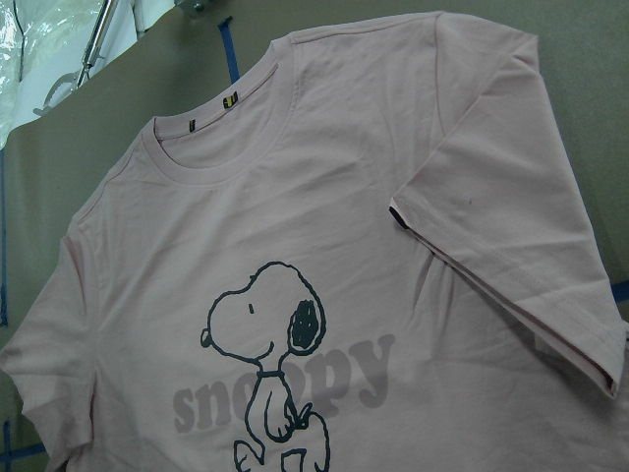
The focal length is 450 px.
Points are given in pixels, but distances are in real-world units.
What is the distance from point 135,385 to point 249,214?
0.193 meters

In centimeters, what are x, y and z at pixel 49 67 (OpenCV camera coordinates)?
(-46.6, -29.3, 79.3)

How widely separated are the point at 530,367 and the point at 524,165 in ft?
0.402

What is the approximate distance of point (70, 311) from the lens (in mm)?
487

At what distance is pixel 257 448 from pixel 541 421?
200mm

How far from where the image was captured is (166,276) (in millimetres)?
425

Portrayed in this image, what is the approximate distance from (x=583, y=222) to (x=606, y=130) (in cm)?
5.8

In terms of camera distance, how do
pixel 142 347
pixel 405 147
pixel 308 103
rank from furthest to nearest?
pixel 142 347 → pixel 308 103 → pixel 405 147

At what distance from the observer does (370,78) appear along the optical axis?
0.356 m

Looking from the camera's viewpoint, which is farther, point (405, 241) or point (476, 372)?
point (405, 241)

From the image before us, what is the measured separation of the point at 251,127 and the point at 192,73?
109 millimetres

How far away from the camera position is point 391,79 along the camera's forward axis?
1.136 feet

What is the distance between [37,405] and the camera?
0.451 metres

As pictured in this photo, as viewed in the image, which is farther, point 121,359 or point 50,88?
point 50,88

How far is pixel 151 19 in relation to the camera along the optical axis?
67.7cm

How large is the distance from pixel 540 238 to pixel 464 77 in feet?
0.409

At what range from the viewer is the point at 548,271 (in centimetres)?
26.1

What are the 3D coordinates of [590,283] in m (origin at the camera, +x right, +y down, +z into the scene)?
(0.151, 0.027, 0.250)

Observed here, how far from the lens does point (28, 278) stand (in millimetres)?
539

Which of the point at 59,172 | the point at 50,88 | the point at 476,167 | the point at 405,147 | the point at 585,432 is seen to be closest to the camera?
the point at 585,432

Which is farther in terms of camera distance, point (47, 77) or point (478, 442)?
point (47, 77)

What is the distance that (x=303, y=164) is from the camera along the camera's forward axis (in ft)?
1.220

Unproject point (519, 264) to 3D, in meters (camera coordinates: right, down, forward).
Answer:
(0.121, 0.018, 0.271)
